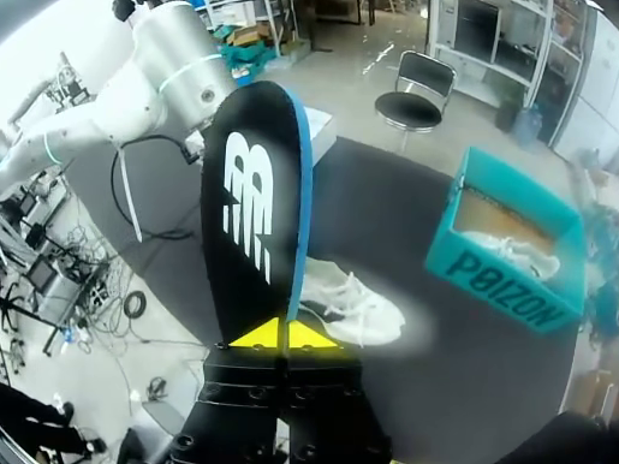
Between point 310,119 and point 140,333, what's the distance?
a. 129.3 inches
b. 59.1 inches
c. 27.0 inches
b. 59.1 inches
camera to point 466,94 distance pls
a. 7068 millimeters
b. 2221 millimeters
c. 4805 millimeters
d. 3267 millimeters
b. 2221 millimeters
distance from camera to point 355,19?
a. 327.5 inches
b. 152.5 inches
b. 152.5 inches
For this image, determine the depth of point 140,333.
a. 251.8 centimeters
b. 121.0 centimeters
b. 121.0 centimeters
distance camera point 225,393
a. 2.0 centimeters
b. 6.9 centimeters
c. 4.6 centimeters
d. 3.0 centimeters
b. 6.9 centimeters
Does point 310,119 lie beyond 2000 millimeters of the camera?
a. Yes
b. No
b. No
